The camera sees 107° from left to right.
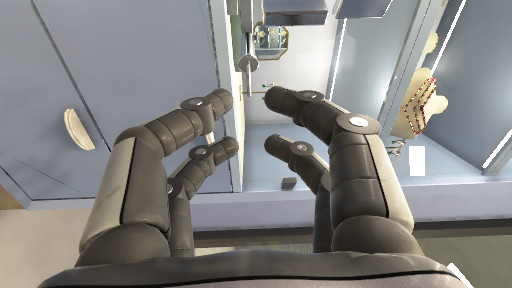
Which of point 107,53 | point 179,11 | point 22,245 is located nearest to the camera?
point 179,11

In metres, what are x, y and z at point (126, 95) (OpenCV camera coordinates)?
(-0.242, -0.091, 0.356)

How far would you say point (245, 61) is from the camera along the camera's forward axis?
14.9 centimetres

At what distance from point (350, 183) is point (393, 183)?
1.1 centimetres

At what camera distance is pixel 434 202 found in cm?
117.1

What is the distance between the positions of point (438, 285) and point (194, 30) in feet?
1.195

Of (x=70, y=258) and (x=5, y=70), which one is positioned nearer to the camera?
(x=5, y=70)

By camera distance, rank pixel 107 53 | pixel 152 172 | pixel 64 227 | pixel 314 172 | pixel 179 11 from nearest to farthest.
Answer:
pixel 152 172, pixel 314 172, pixel 179 11, pixel 107 53, pixel 64 227

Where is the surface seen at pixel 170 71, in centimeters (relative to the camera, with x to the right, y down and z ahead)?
(-15.1, -12.8, 33.6)

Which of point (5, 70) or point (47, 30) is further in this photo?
point (5, 70)

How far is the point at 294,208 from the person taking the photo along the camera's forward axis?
1.162m

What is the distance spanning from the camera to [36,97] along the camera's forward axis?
1.158 feet

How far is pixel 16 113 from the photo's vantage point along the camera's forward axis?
368mm

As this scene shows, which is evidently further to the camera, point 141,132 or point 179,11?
point 179,11

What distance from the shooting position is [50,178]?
1.497 ft

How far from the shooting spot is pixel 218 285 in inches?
1.15

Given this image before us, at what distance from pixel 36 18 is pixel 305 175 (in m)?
0.455

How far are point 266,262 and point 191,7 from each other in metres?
0.355

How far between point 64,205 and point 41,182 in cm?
8.3

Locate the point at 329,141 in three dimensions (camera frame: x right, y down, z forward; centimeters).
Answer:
(3.4, -0.1, 8.7)

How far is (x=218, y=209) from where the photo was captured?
3.761 feet

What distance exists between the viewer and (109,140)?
406 millimetres

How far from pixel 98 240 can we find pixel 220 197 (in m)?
0.484
